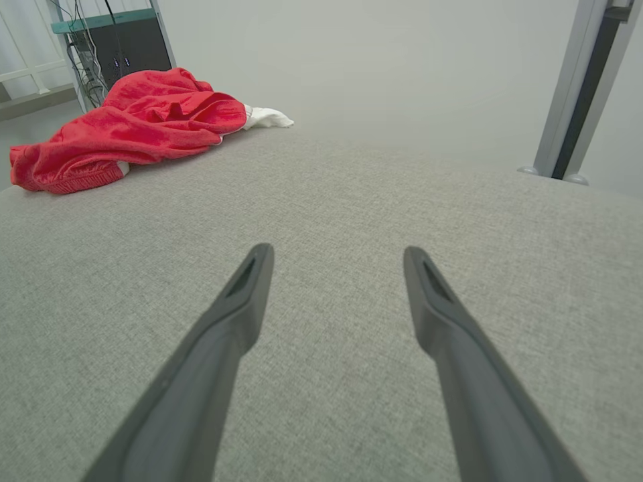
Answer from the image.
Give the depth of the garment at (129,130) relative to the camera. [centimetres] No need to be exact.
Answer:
~35 cm
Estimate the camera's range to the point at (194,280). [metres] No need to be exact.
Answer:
~0.22 m
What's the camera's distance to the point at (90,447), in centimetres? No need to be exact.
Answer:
~15 cm
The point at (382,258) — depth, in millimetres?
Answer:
~212 mm
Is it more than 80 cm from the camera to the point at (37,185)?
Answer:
no
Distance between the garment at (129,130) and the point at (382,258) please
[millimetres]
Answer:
~306 mm
